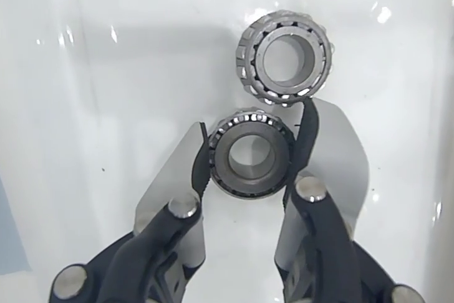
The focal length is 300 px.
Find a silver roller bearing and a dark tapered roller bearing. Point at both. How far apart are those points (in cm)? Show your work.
Silver roller bearing: at (256, 59), depth ≈ 11.4 cm
Dark tapered roller bearing: at (251, 160), depth ≈ 12.8 cm
Gap in the image plane ≈ 4.0 cm
Depth gap = 12.8 − 11.4 = 1.4 cm
Straight-line distance = √(gap in the image plane² + depth gap²) = √(4.0² + 1.4²) = 4.2 cm
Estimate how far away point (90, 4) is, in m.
0.122
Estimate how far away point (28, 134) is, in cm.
13.6
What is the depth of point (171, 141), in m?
0.138
